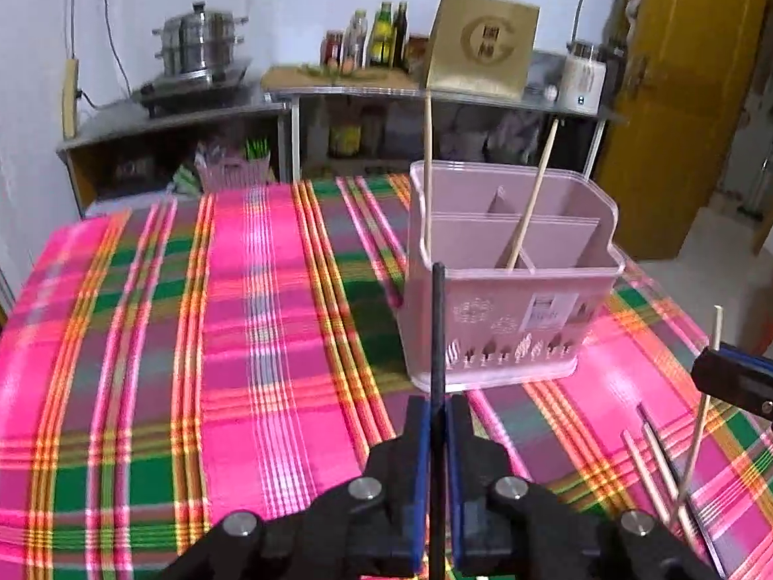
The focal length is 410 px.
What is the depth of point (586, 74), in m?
1.094
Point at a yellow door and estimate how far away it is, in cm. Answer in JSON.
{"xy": [693, 98], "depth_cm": 132.5}
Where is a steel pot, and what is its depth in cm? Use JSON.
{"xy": [198, 40], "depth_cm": 83.4}
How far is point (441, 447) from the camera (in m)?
0.112
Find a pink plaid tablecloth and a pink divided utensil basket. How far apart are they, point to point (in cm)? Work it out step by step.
Pink plaid tablecloth: at (177, 377), depth ≈ 27.1 cm
Pink divided utensil basket: at (511, 304), depth ≈ 26.4 cm
Offset across the image ≈ 26.0 cm
Depth offset = 27.1 - 26.4 = 0.7 cm
Distance = √(offset across the image² + depth offset²) = √(26.0² + 0.7²) = 26.0 cm
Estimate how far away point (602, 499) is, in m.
0.243
